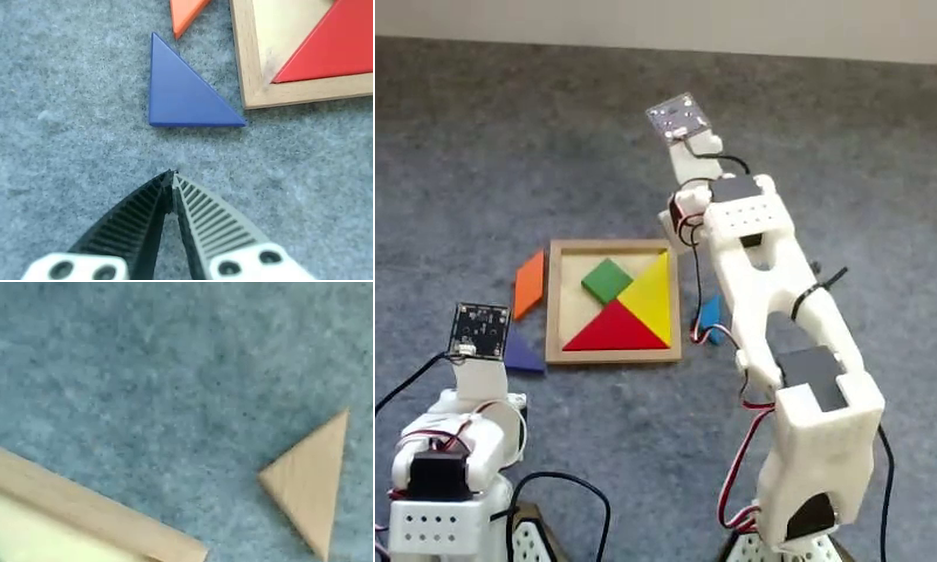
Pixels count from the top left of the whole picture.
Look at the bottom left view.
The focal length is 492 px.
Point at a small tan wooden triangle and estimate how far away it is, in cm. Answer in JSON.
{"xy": [313, 483], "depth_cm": 15.1}
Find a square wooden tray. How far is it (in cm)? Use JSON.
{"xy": [54, 495], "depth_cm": 14.6}
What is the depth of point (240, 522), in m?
0.157
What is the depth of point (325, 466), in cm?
15.1
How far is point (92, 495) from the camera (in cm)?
14.7
